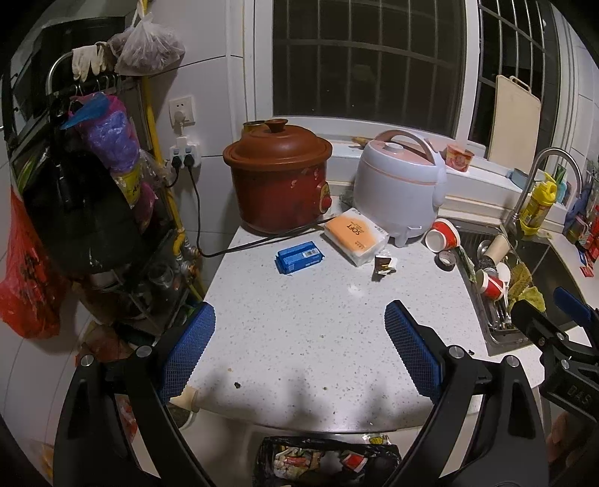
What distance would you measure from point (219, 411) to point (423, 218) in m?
0.49

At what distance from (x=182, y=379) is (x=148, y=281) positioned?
38.90 inches

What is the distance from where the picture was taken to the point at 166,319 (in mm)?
769

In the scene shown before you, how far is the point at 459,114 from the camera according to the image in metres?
0.52

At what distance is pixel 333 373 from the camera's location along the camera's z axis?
0.935 feet

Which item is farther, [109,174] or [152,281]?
[152,281]

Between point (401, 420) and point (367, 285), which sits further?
point (367, 285)

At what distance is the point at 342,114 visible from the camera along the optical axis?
61.6 cm

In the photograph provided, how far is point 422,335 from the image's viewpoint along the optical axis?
0.261ft

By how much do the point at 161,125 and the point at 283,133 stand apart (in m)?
0.44

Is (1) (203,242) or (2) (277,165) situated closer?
(2) (277,165)

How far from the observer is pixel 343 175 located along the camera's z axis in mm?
620

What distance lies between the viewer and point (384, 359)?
0.30 metres

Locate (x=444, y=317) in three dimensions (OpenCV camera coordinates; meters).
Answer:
(0.256, 0.133, 0.342)

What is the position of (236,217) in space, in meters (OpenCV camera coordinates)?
(-0.219, -0.089, 0.753)

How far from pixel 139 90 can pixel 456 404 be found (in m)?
0.80

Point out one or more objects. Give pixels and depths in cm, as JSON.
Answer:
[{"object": "pale rice cooker", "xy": [401, 185], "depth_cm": 39.7}, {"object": "brown clay pot", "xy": [279, 180], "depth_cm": 41.0}, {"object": "blue packet", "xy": [298, 257], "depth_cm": 42.8}, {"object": "red paper cup", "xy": [444, 234], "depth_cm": 45.1}, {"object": "speckled counter", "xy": [311, 337], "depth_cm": 33.0}, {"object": "orange tissue pack", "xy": [356, 236], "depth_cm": 44.6}]

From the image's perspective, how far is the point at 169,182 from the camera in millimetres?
612
